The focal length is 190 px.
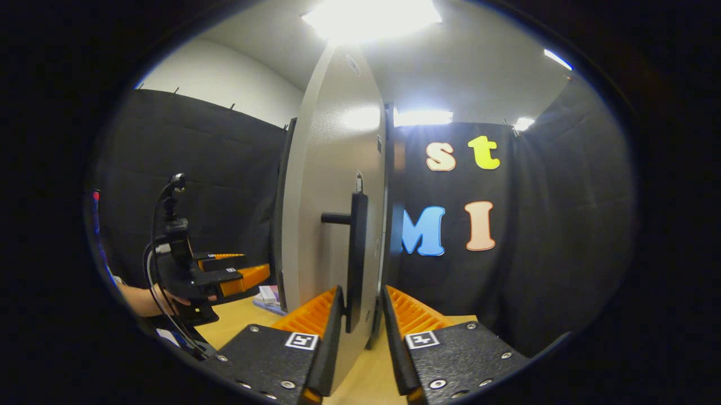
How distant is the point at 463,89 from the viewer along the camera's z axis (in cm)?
138.3

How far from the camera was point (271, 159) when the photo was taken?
127.2 cm

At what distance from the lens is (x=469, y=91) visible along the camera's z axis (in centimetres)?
138.5

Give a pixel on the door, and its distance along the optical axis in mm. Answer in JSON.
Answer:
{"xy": [332, 185], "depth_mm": 164}

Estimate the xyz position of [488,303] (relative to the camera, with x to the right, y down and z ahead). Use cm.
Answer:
(71.2, 61.3, 66.8)

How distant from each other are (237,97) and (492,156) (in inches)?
86.00

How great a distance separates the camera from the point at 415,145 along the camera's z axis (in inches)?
42.28

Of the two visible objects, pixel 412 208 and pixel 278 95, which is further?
pixel 278 95

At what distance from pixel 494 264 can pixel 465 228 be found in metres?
0.292

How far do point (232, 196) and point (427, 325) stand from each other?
4.728ft

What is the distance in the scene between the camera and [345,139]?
192mm

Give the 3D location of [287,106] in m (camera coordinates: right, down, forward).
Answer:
(-0.874, -1.354, 1.692)

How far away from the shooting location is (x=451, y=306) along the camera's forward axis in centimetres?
75.6

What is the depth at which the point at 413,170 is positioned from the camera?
102.5cm

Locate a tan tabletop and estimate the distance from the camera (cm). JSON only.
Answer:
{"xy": [242, 320], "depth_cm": 49.7}

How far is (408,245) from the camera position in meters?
0.918

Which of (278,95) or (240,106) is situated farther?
(278,95)

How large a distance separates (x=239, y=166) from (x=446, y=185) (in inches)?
57.36

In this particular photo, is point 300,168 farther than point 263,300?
No
